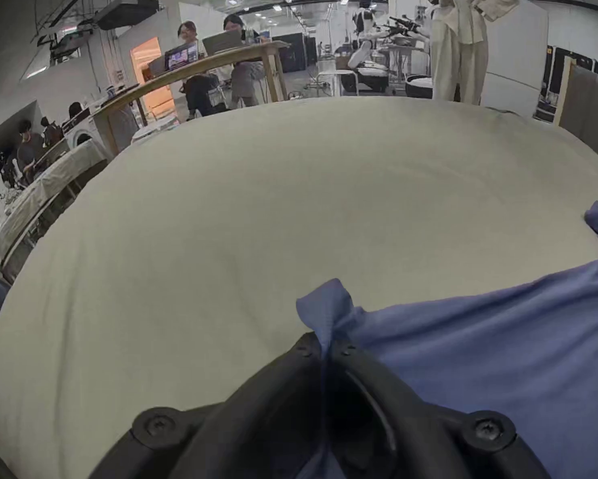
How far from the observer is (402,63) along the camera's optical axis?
95.75 inches

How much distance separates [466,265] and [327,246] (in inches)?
5.26

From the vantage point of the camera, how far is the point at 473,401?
92 mm

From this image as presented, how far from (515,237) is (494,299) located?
0.383 feet

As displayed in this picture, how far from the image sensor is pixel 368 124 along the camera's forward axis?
445 mm

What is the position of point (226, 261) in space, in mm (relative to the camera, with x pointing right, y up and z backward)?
(-72, -22, -220)

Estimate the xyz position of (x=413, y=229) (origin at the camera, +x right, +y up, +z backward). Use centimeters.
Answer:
(11.6, 1.0, -21.3)

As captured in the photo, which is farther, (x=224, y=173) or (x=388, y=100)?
(x=388, y=100)

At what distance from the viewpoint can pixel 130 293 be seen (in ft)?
0.682

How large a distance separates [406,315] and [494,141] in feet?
1.634

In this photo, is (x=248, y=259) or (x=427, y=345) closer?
(x=427, y=345)

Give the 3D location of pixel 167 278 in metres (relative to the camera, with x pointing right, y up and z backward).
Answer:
(-0.139, -0.041, -0.215)

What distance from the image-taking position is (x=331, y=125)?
456mm

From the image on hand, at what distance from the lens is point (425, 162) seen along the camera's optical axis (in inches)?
11.96

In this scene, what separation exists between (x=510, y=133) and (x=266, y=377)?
729 mm

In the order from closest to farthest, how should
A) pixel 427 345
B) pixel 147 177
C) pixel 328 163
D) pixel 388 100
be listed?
pixel 427 345, pixel 328 163, pixel 147 177, pixel 388 100

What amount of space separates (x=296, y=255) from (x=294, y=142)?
0.276m

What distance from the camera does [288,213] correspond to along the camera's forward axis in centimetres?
25.9

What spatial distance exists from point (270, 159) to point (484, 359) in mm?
382

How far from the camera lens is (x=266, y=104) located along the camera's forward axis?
0.713 metres

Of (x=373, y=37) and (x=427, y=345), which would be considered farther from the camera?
(x=373, y=37)

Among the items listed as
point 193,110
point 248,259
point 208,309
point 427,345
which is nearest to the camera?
point 427,345

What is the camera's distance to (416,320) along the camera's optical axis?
5.24 inches
